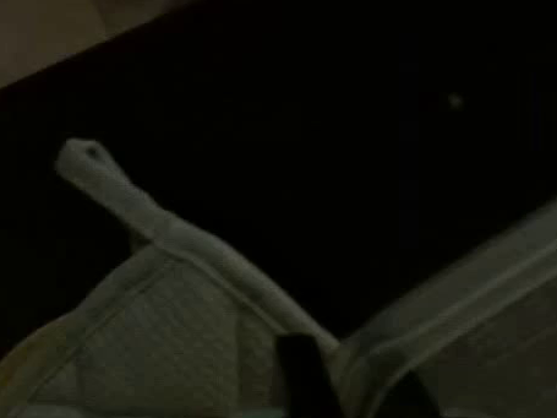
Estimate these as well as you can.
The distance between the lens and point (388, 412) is 0.145 metres.
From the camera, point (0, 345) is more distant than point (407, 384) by 0.173 metres.
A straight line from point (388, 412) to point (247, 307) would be 0.134 metres long.
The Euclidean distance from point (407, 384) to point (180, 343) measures 0.147 metres.
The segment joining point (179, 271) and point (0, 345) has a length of 0.088 metres.
